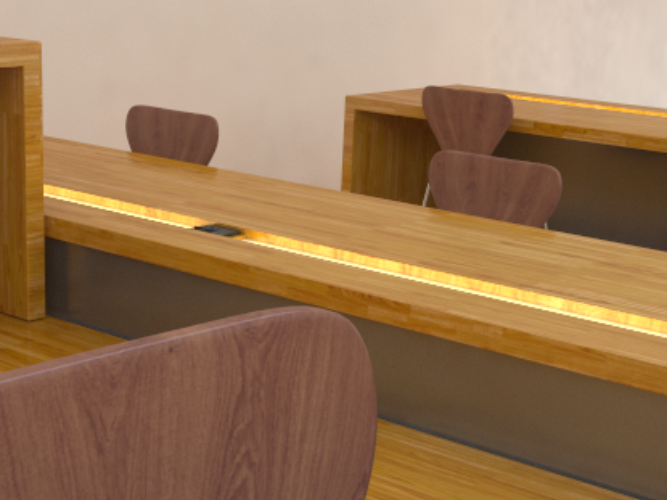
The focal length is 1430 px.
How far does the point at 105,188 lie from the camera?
3477 mm

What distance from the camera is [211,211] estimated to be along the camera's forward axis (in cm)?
326

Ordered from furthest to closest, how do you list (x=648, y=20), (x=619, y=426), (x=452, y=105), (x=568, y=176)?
(x=648, y=20) > (x=568, y=176) > (x=452, y=105) > (x=619, y=426)

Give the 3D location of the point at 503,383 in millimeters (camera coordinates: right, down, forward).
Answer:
(290, 228, 2431)

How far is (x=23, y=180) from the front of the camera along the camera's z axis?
306cm

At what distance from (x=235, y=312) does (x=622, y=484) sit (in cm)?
88

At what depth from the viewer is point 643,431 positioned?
227 cm

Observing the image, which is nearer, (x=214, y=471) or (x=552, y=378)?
(x=214, y=471)

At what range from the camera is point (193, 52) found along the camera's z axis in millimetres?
6919

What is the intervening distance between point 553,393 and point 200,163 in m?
2.04

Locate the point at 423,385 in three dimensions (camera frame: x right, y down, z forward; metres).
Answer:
(0.16, 0.24, 2.54)

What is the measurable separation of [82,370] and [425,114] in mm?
4749

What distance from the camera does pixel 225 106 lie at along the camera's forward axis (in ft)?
23.5

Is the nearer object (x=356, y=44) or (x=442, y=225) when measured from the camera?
(x=442, y=225)

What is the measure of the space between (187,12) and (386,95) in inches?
61.6

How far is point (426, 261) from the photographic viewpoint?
9.35ft

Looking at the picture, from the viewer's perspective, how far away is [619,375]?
2.27 m

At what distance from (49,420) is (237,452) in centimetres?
11

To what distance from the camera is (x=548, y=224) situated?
596 cm

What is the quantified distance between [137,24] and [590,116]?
2343 millimetres

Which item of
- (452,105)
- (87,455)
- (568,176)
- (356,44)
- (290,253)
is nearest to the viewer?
(87,455)

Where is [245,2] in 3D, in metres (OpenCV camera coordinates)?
(-0.44, -1.22, 7.14)

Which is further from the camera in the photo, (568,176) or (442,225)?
(568,176)
